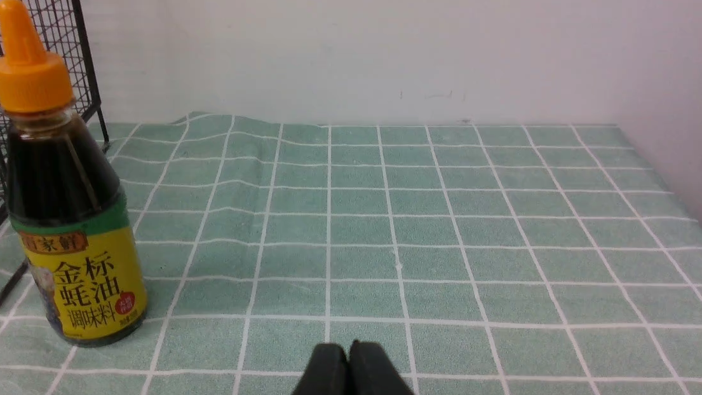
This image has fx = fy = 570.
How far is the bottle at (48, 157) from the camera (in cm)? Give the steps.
Actual size ≈ 16.8 cm
Edge pixels: (2, 38), (118, 339)
Size in pixels = √((118 - 2)² + (339 - 38)²) = 323 px
Depth = focal length · actual size / size in pixels = 570 · 16.8 / 323 = 29.6 cm
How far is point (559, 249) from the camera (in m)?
0.423
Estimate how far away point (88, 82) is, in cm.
50.6
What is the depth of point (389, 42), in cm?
52.9
